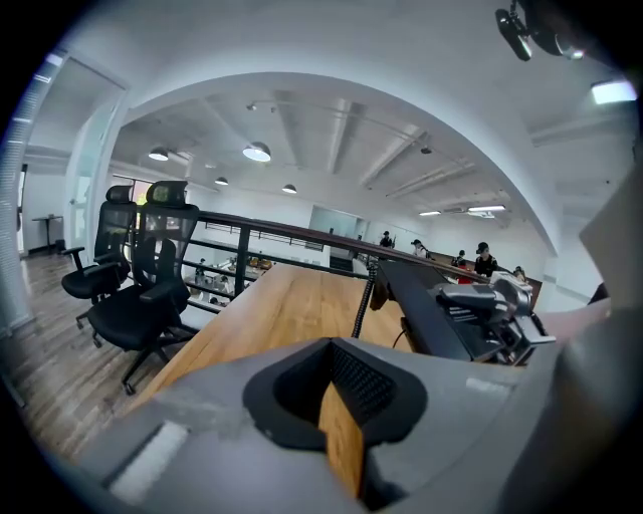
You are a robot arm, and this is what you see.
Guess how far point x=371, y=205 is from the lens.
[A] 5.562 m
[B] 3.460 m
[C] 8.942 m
A
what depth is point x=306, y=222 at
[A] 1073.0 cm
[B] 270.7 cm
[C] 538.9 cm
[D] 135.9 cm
C
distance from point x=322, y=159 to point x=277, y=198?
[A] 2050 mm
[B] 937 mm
A
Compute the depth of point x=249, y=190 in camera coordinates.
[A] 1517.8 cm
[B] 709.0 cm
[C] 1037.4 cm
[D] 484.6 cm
D
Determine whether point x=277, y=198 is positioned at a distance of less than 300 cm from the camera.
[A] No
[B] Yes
A
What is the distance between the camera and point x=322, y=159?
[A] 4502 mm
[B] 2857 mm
A
